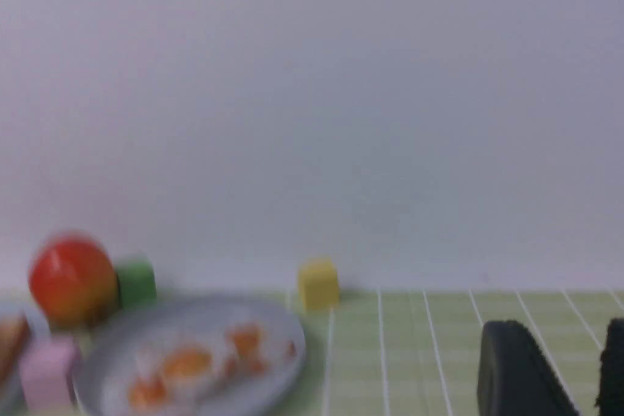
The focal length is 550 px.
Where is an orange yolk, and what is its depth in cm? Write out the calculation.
Location: (187, 364)
Edge pixels: (163, 365), (212, 359)
Size in pixels = √((212 - 163)² + (365 - 359)²) = 49 px
Physical size ≈ 3.7 cm
Depth = focal length · physical size / size in pixels = 550 · 3.7 / 49 = 41.5 cm
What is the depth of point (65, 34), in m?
0.532
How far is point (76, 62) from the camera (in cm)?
54.1
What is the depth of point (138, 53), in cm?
53.4
